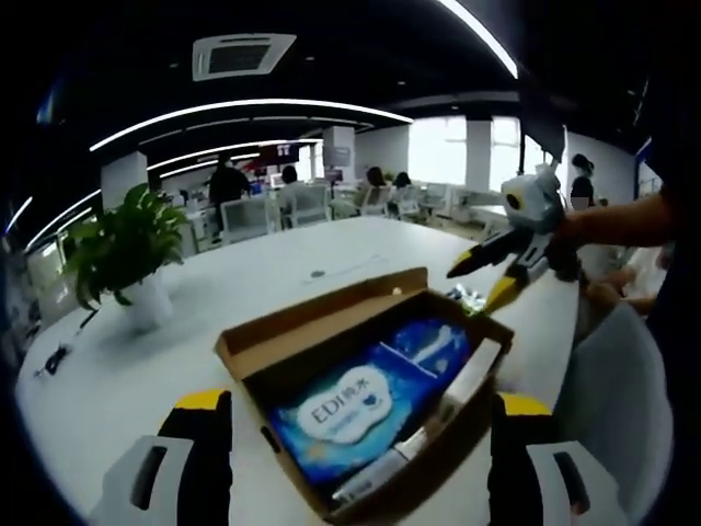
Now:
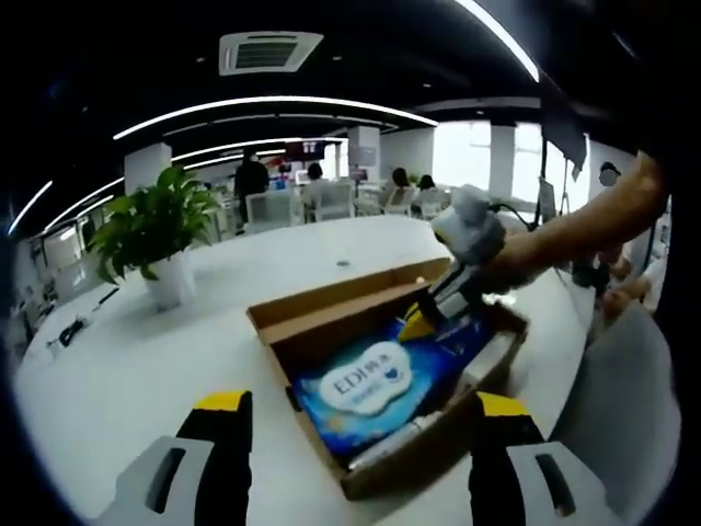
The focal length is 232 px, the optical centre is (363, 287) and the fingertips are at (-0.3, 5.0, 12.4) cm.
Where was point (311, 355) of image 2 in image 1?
[287, 384]
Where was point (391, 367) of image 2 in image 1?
[369, 393]
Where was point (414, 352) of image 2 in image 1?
[393, 375]
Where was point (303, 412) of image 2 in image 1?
[281, 450]
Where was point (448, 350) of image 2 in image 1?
[428, 371]
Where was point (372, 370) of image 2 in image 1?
[350, 397]
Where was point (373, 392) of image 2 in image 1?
[352, 419]
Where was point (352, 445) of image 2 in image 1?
[333, 476]
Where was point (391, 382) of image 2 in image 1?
[370, 409]
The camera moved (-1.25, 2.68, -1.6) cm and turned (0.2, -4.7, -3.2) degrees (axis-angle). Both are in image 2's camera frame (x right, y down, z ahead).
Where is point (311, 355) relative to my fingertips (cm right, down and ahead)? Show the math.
In image 1: (287, 384)
Lens distortion: too large to triangulate
Depth by eye ≈ 25.2 cm
Right of the camera ≈ -5.9 cm
Down from the camera ≈ 7.7 cm
Offset = (right, down, depth) - fingertips = (-5.9, 7.7, 25.2) - (-0.3, 5.0, 12.4) = (-5.6, 2.7, 12.8) cm
Would the fingertips close on that exact spot? no
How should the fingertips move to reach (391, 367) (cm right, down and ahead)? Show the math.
In image 1: (369, 393)
Lens distortion: too large to triangulate
Depth by eye ≈ 25.3 cm
Right of the camera ≈ 3.3 cm
Down from the camera ≈ 9.1 cm
Offset = (right, down, depth) - fingertips = (3.3, 9.1, 25.3) - (-0.3, 5.0, 12.4) = (3.6, 4.1, 12.9) cm
Would the fingertips close on that exact spot? no
